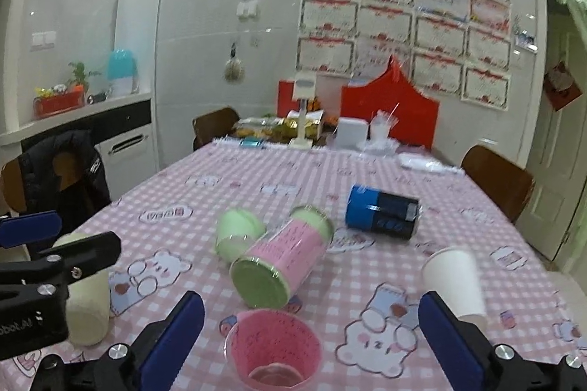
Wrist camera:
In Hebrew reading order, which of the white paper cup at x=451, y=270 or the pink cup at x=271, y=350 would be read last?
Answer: The pink cup
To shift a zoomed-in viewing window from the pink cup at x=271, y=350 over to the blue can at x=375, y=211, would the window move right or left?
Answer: Right
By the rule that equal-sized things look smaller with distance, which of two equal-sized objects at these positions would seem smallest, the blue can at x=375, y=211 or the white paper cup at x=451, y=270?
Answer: The blue can
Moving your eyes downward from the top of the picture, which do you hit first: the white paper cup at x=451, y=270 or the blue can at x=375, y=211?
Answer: The blue can
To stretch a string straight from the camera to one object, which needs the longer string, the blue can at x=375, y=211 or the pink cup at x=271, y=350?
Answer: The blue can
